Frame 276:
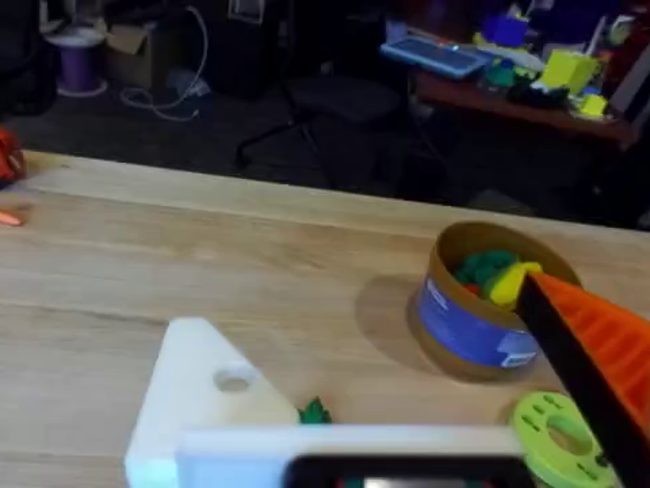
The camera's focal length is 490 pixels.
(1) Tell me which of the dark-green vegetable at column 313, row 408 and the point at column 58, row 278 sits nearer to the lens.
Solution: the dark-green vegetable at column 313, row 408
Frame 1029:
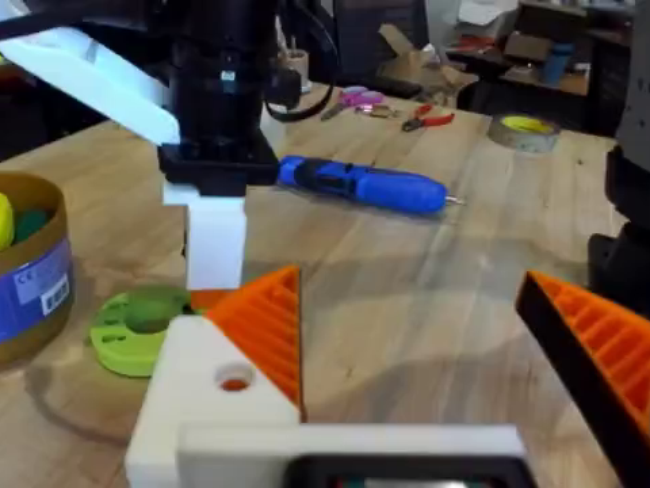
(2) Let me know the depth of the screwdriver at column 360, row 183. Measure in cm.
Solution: 57.7cm
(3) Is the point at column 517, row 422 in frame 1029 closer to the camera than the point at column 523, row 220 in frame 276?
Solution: yes
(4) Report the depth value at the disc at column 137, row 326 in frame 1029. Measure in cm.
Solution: 38.5cm
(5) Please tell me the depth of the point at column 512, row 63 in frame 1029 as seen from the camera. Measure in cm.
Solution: 195.0cm
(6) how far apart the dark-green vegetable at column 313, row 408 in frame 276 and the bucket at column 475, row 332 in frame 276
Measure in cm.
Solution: 15.7cm
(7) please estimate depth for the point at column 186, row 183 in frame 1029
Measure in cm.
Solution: 28.3cm
